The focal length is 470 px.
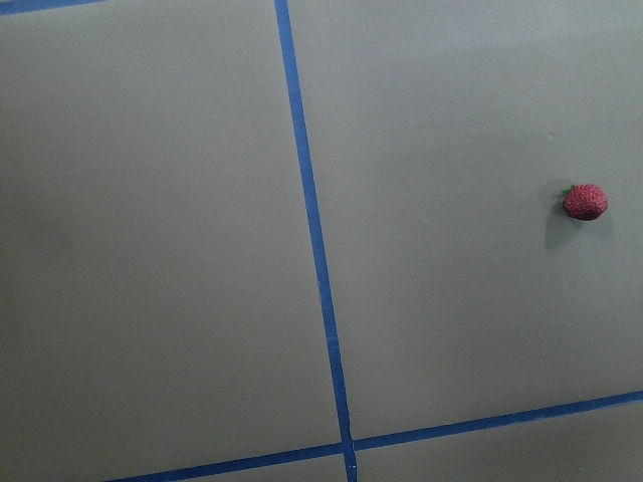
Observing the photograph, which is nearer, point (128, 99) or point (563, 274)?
point (128, 99)

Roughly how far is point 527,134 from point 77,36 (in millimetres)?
369

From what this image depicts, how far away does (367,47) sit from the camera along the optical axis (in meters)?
0.375

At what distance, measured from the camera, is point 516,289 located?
0.397 metres

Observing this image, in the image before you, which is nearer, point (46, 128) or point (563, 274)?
point (46, 128)

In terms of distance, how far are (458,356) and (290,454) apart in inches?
6.53

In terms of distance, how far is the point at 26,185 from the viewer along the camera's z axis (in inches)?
14.60

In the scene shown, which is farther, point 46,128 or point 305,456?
point 305,456

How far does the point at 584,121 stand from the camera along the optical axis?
15.29 inches

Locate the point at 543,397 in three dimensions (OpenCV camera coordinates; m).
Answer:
(0.192, 0.134, 0.406)

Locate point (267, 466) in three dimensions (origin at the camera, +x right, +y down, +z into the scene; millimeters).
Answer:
(-46, 191, 399)

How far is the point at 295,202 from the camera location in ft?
1.255

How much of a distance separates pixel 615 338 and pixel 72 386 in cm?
46.3

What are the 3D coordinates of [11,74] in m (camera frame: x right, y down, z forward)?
(-0.243, -0.132, 0.363)

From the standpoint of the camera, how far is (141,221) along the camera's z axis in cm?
37.8

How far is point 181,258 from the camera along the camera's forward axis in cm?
38.2

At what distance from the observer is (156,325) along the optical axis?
38.5cm

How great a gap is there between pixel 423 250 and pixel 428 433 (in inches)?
6.26

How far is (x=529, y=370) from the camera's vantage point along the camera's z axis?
403 millimetres

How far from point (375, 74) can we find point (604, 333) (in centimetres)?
29.6

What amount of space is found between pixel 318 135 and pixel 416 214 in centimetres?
10.3
